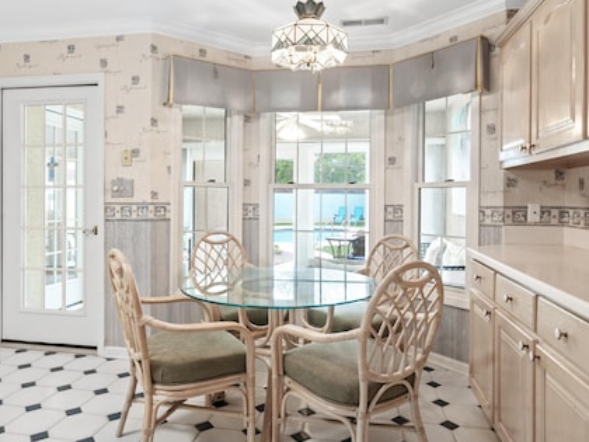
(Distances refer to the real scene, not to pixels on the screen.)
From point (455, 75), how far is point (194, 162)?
81.6 inches

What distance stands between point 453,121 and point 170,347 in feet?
8.08

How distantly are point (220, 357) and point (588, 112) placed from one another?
187 centimetres

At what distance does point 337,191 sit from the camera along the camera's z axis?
12.0 feet

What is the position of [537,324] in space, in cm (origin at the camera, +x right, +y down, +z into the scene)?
(88, 37, 162)

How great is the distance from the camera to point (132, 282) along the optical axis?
71.6 inches

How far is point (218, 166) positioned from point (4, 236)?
1.81 m

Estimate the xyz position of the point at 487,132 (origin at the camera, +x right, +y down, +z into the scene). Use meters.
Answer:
(1.27, -0.59, 2.92)

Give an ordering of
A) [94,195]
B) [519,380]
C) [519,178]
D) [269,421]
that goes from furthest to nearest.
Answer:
[94,195] → [519,178] → [269,421] → [519,380]

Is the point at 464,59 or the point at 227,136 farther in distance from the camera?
the point at 227,136

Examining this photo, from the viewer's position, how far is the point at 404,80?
3.26 m

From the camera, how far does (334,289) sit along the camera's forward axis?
7.52ft

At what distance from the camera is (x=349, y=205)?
3643 millimetres

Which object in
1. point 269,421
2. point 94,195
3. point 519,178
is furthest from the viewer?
point 94,195

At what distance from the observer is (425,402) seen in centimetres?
266

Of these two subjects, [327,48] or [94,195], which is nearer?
[327,48]

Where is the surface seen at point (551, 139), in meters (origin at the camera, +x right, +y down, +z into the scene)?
(1.22, -0.39, 2.09)

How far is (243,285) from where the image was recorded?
2417 mm

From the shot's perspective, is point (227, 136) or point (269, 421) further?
point (227, 136)

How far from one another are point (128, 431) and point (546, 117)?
261 cm

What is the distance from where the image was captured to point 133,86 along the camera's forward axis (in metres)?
3.26

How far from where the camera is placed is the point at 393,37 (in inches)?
133

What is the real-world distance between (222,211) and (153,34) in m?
1.46
